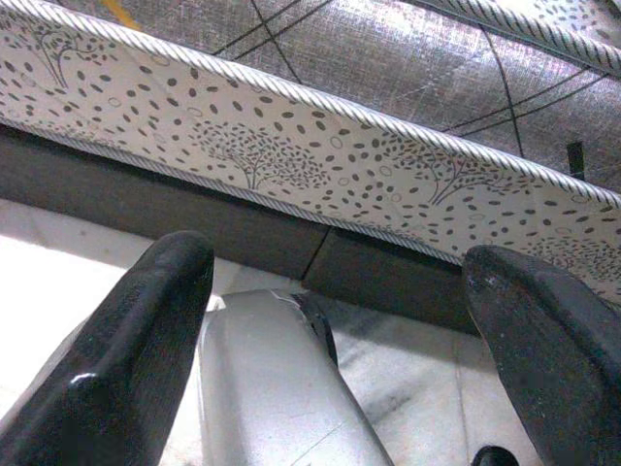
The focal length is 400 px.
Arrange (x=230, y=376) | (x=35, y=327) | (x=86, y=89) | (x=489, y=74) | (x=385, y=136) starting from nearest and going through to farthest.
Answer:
(x=230, y=376) → (x=489, y=74) → (x=385, y=136) → (x=86, y=89) → (x=35, y=327)

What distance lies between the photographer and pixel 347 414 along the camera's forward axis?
136mm

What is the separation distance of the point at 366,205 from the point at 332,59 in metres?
0.132

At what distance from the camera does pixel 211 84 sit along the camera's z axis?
0.242 metres

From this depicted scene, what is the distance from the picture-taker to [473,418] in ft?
1.827

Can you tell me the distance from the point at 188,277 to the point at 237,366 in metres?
0.096

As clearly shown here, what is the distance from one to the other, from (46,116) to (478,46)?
32.9 centimetres

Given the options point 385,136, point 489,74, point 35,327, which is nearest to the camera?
point 489,74

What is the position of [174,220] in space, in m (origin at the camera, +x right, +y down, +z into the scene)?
(-0.167, -0.018, 0.465)

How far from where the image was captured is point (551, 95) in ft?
0.708

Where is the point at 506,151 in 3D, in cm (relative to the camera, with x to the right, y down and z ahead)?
(11.9, -5.2, 24.4)

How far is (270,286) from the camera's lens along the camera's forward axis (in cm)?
56.1

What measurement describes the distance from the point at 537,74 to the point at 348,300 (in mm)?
409

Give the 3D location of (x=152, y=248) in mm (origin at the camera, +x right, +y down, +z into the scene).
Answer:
(-34, 3, 83)

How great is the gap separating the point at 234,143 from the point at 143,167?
0.118 m

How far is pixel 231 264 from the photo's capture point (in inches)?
22.13

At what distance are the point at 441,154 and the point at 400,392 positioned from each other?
1.320 feet

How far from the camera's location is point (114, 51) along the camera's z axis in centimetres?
24.2

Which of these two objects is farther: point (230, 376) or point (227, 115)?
point (227, 115)

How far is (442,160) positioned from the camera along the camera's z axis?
257mm

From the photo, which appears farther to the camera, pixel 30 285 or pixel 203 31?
pixel 30 285

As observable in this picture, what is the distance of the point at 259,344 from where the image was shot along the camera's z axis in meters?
0.177
